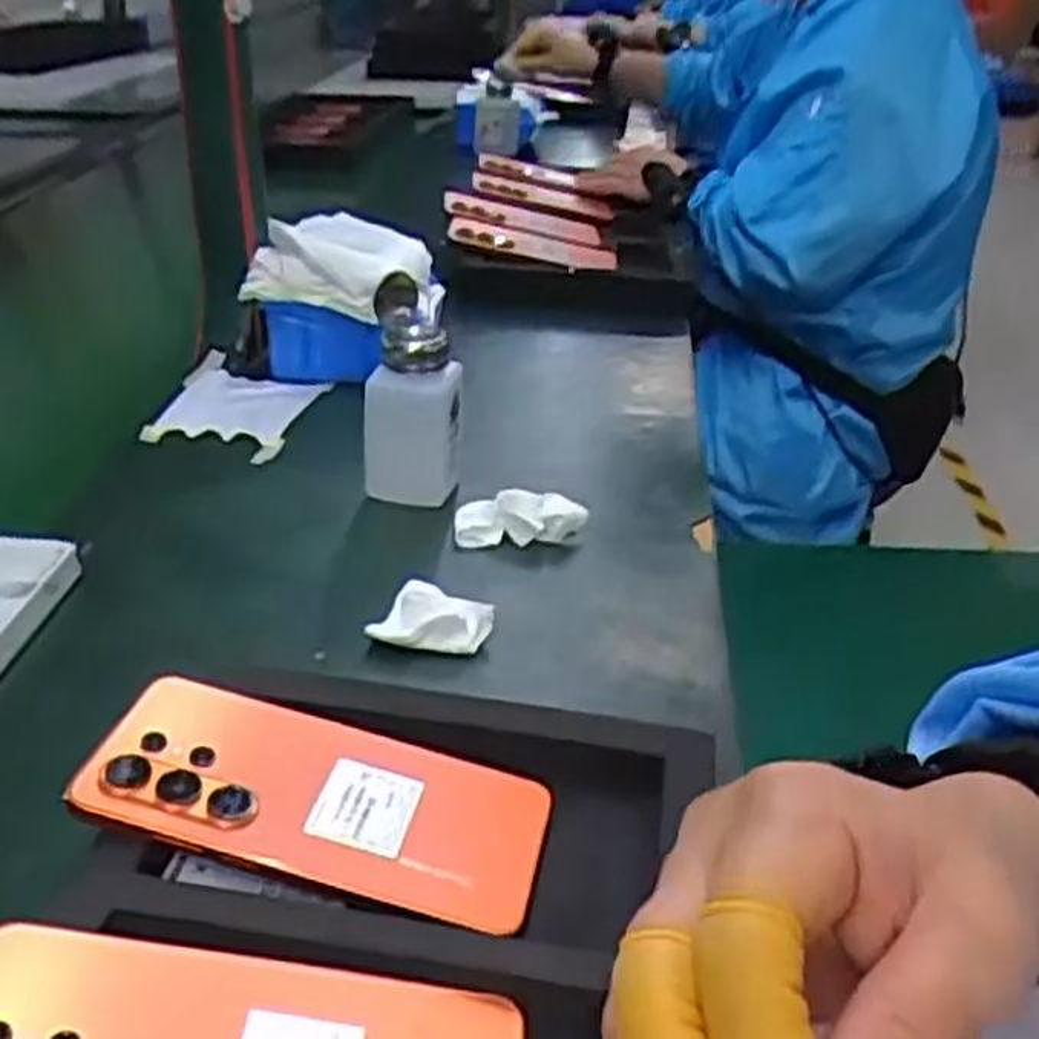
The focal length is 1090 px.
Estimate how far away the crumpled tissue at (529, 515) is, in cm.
65.2
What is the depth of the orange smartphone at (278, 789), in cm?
41.9
